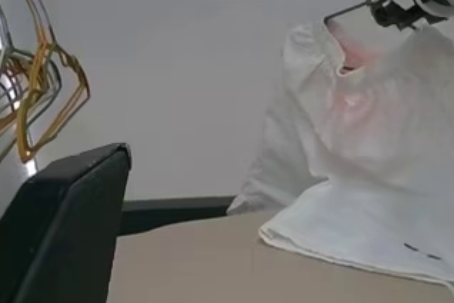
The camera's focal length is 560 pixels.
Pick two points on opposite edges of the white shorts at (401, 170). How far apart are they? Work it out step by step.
Physical span ≈ 24.6 cm
Endpoints: (368, 270), (446, 38)
Span in the image = √((446 − 368)² + (270 − 38)²) = 245 px
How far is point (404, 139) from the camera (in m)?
0.627
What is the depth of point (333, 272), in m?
0.521
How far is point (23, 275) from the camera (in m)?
0.064
